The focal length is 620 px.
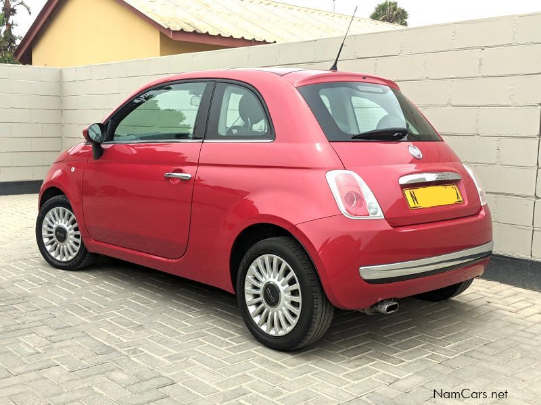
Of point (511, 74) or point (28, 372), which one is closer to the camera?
point (28, 372)

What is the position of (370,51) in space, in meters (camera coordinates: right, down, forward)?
(1.08, -1.63, 6.73)

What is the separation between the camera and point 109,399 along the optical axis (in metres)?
3.19

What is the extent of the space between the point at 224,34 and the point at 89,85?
13.9ft

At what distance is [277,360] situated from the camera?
380cm

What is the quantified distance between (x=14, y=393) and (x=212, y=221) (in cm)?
163

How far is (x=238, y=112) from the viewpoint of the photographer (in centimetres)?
439

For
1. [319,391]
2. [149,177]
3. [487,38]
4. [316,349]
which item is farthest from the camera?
[487,38]

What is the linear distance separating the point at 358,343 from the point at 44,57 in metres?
18.4

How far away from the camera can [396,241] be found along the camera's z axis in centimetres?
365

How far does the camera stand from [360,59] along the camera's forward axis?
6855 millimetres

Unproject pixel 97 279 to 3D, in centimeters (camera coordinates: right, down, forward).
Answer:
(-156, 70, 562)

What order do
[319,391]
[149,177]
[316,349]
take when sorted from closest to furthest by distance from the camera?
[319,391] → [316,349] → [149,177]

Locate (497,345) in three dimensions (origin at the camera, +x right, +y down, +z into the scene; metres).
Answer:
(1.49, 0.94, 4.09)

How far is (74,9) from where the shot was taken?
714 inches

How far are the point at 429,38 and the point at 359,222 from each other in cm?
323

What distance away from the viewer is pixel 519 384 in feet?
11.4

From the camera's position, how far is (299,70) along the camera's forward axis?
172 inches

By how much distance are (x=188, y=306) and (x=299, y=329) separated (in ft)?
4.45

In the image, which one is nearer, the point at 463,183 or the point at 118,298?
the point at 463,183

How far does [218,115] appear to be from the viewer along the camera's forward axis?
4.47 meters

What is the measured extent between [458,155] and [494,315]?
179 cm

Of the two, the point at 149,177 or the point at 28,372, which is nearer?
the point at 28,372
